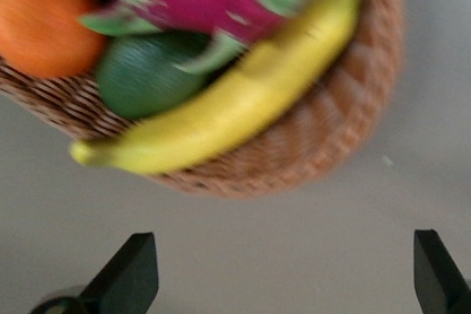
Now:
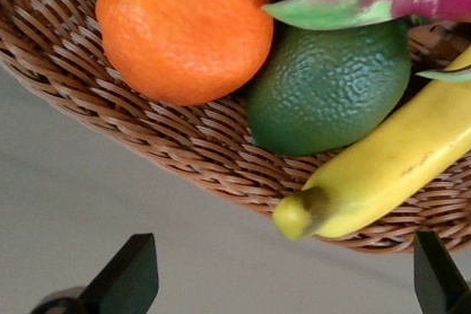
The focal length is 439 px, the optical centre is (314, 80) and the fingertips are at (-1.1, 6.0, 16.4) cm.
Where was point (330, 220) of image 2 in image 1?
[120, 158]
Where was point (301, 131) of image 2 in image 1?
[123, 102]
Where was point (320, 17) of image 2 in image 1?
[104, 27]
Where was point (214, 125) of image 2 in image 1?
[86, 96]
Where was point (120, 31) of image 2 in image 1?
out of view
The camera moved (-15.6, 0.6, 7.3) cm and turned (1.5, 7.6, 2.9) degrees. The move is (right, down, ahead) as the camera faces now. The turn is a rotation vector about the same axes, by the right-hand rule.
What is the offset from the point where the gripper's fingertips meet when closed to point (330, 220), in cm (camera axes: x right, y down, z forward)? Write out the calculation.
Match in image 1: (120, 158)
Lens distortion: small
With the camera's turn undone = (120, 158) rotated by (-1.5, -7.6, -2.9) degrees = (49, 188)
Parallax in x = 49 - 330 = -281 px
Pixels from centre = 49 - 314 = -265 px
Depth = (focal length × move right - pixels from centre × move ahead) / parallax = (439 × (-15.6) - (-265) × 7.3) / (-281) = (-6848.4 - (-1934.5)) / (-281) = -4913.9 / (-281) = 17.5 cm
Right of the camera = (x - centre x) × depth / focal length = (330 - 314) × 17.5 / 439 = 0.6 cm
Down from the camera = (y - centre y) × depth / focal length = (220 - 80) × 17.5 / 439 = 5.6 cm
Offset = (right, down, depth) - fingertips = (0.6, 5.6, 17.5) - (-1.1, 6.0, 16.4) = (1.7, -0.4, 1.1) cm
Between the fingers? maybe
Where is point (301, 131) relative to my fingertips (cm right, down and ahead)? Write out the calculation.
Match in image 1: (123, 102)
Lens distortion: small
With the camera's turn undone = (123, 102) rotated by (-1.5, -7.6, -2.9) degrees = (50, 127)
Parallax in x = 50 - 301 = -251 px
Pixels from centre = 50 - 314 = -264 px
Depth = (focal length × move right - pixels from centre × move ahead) / parallax = (439 × (-15.6) - (-264) × 7.3) / (-251) = (-6848.4 - (-1927.2)) / (-251) = -4921.2 / (-251) = 19.6 cm
Right of the camera = (x - centre x) × depth / focal length = (301 - 314) × 19.6 / 439 = -0.6 cm
Down from the camera = (y - centre y) × depth / focal length = (131 - 80) × 19.6 / 439 = 2.3 cm
Offset = (right, down, depth) - fingertips = (-0.6, 2.3, 19.6) - (-1.1, 6.0, 16.4) = (0.5, -3.7, 3.2) cm
Between the fingers? no
